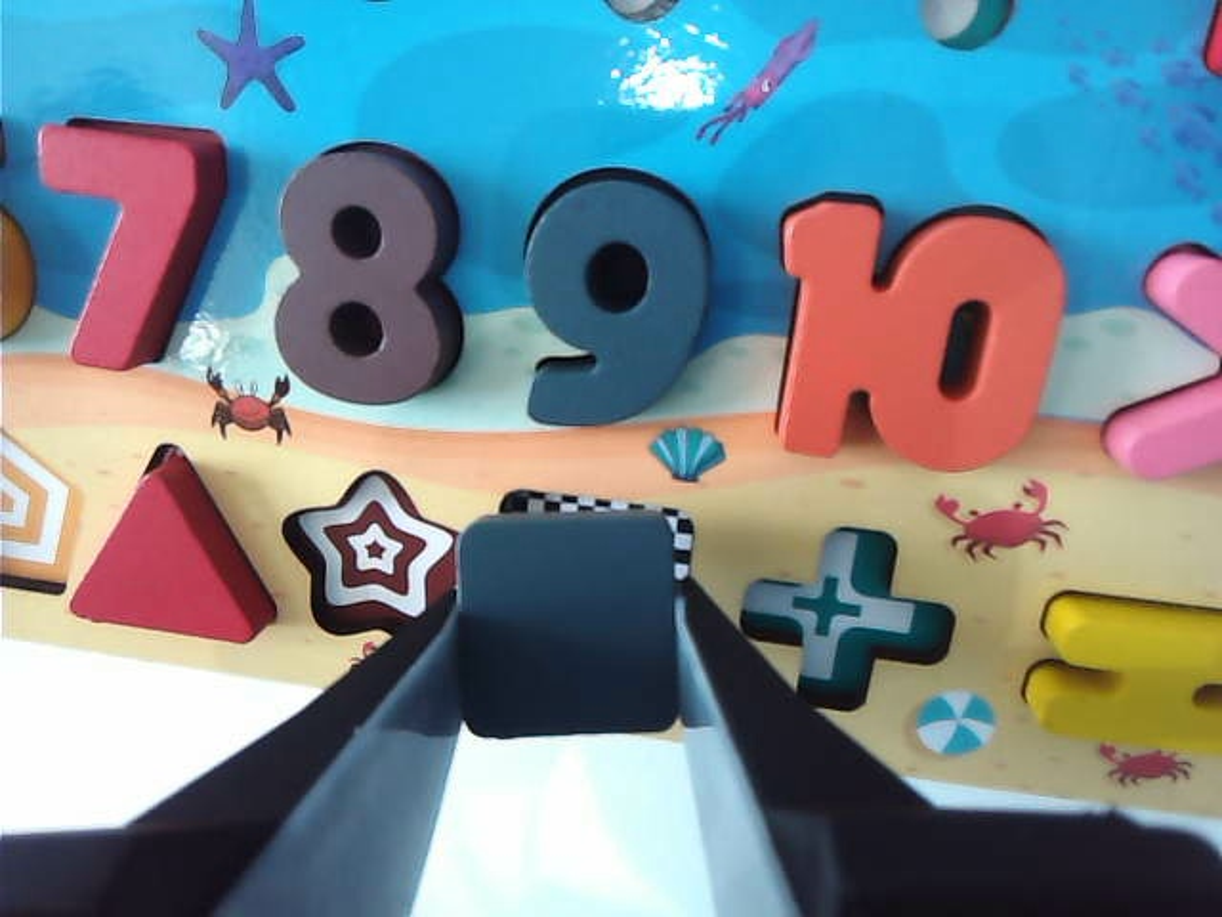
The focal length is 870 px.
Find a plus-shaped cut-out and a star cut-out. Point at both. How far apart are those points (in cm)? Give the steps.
Plus-shaped cut-out: pixel (846, 619), depth ~ 14.9 cm
Star cut-out: pixel (379, 562), depth ~ 15.6 cm
Gap across the image ~ 8.3 cm
Depth gap = 15.6 - 14.9 = 0.7 cm
Distance = sqrt(gap across the image**2 + depth gap**2) = sqrt(8.3**2 + 0.7**2) = 8.3 cm
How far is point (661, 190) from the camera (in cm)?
12.1
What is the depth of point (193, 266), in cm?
13.6
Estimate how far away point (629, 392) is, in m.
0.130
